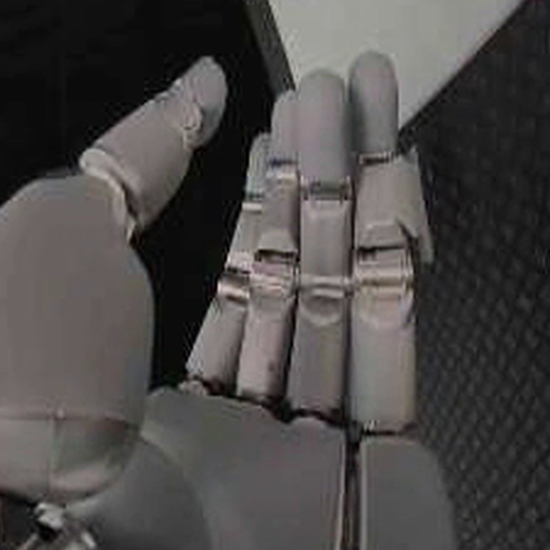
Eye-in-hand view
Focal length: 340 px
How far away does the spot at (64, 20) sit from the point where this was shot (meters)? 0.758 m.
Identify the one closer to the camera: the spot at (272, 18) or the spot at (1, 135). The spot at (272, 18).
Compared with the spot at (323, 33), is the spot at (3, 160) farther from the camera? Yes.
